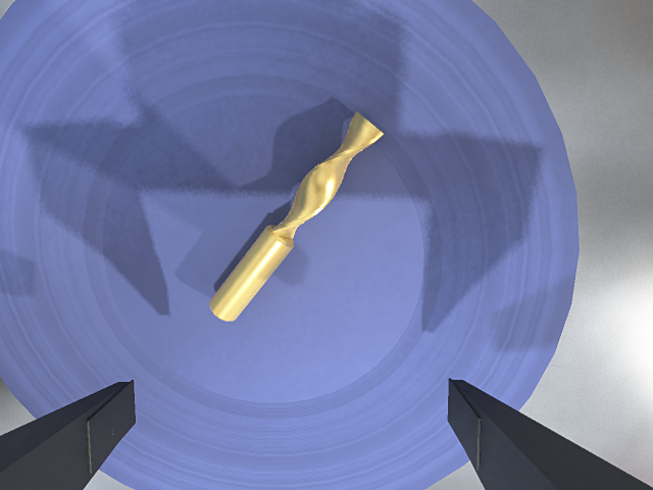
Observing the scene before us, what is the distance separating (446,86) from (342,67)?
1.35 inches

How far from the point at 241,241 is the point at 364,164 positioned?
0.184 feet

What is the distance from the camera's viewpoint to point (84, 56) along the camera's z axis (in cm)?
13.2

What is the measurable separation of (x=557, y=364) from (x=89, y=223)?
0.657 ft

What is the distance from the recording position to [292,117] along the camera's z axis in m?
0.14

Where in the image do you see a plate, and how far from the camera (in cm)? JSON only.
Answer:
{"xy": [221, 156], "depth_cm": 15.0}

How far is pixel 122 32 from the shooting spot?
13.0 centimetres

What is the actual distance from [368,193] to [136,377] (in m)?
0.13

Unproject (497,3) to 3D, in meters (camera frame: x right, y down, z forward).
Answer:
(0.057, -0.080, 0.134)

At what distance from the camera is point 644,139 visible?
144 mm

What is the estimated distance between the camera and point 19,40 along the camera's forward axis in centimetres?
12.7

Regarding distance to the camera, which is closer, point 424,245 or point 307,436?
point 424,245

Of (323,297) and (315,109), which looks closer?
(315,109)

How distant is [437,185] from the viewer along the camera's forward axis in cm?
14.5

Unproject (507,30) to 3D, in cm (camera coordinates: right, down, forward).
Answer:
(6.1, -7.3, 13.6)

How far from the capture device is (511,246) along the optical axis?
142 mm

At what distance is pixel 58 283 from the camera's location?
6.36 inches
